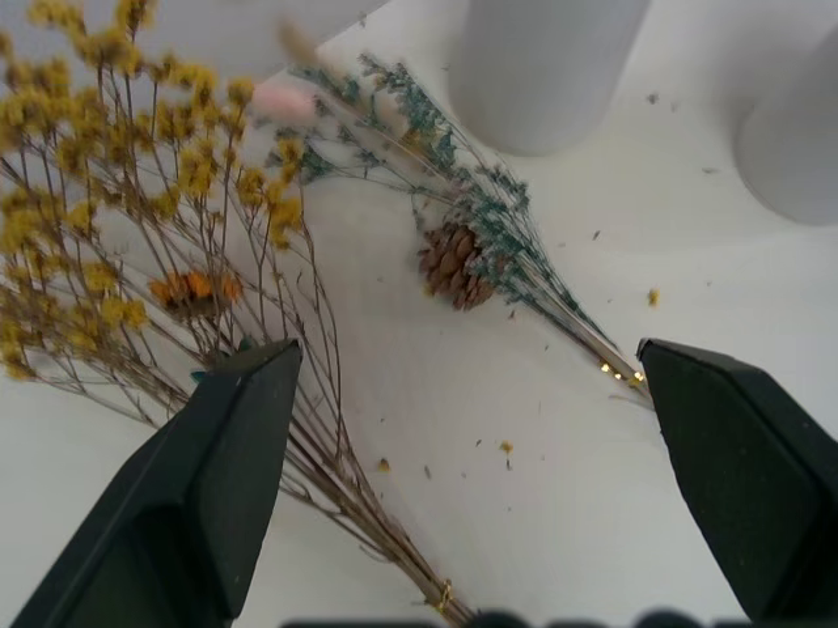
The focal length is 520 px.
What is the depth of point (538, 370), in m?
0.242
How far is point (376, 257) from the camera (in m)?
0.258
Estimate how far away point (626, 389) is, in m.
0.239
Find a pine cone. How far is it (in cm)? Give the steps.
Location: (452, 249)
Edge pixels: (440, 228), (467, 308)
Apparent span = √((467 − 440)² + (308 − 228)²) = 84 px
Real span ≈ 4.0 cm
Distance from the camera = focal length × real span / apparent span = 520 × 4.0 / 84 = 24.8 cm
